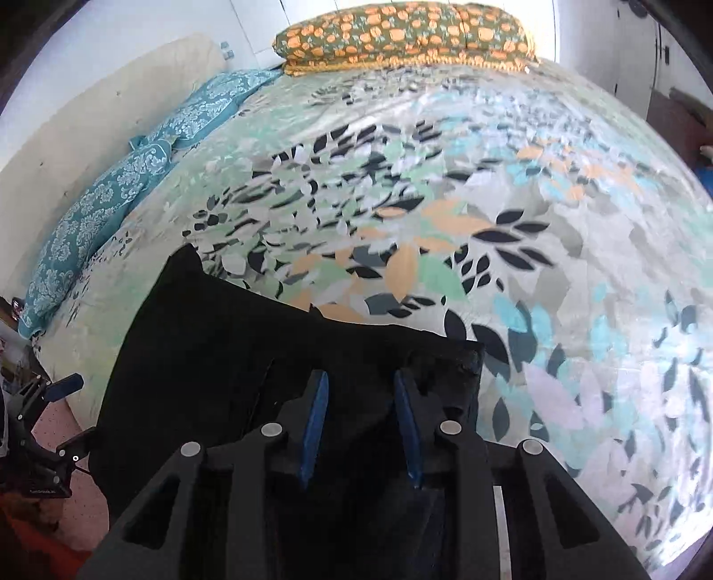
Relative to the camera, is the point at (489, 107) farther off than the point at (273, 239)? Yes
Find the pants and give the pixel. (214, 357)
